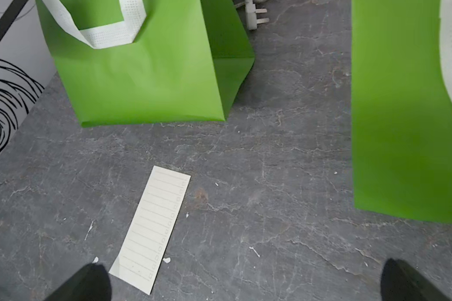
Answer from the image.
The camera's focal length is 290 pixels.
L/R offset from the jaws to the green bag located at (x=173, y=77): Left by 77 millimetres
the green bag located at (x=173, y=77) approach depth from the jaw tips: 222 millimetres
